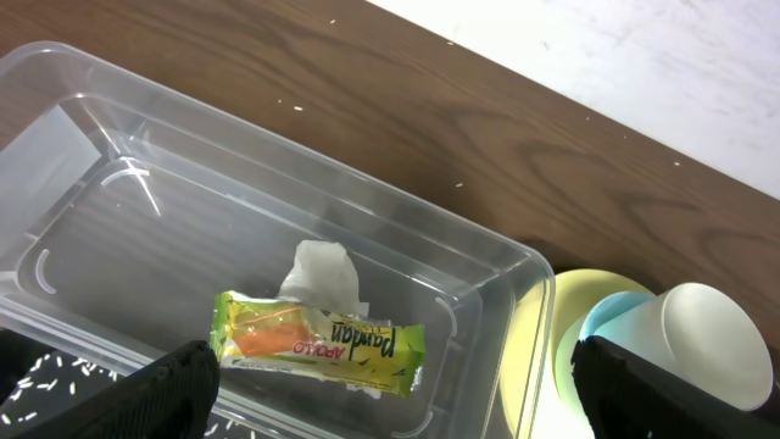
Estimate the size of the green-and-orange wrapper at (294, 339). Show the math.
Real span ~ 13.1 cm
Opposite edges: (212, 327), (423, 360)
Apparent span = sqrt((423 - 212)**2 + (360 - 327)**2) = 214 px
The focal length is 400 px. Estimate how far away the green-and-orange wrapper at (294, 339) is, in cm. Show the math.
Depth = focal length * real span / apparent span = 400 * 13.1 / 214 = 24.5 cm
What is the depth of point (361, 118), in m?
0.370
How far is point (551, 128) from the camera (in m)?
0.418
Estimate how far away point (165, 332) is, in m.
0.261
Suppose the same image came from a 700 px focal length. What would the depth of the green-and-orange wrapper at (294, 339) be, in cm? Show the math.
Depth = focal length * real span / apparent span = 700 * 13.1 / 214 = 42.9 cm
